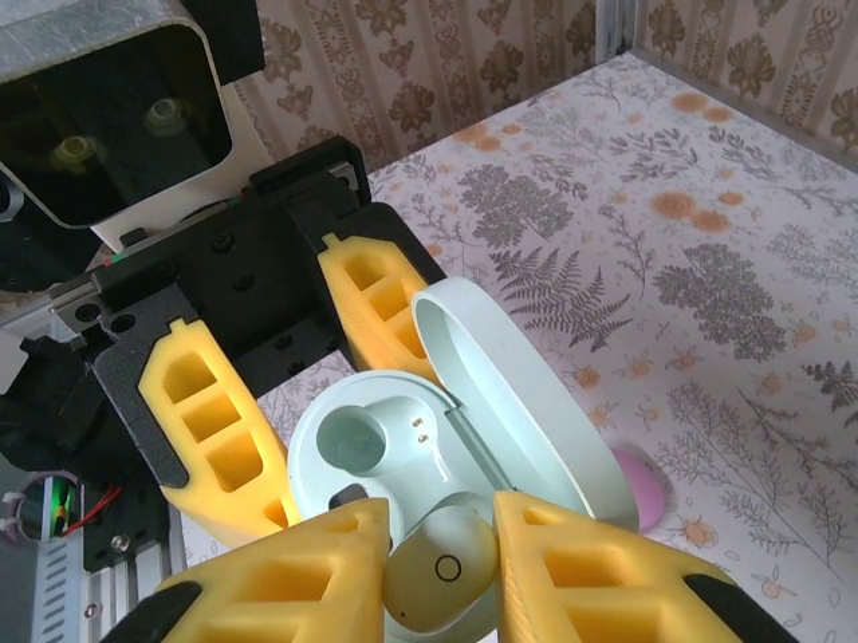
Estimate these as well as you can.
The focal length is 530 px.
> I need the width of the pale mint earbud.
1.4cm
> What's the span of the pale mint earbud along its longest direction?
2.0cm
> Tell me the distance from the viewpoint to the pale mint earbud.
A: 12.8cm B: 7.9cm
B
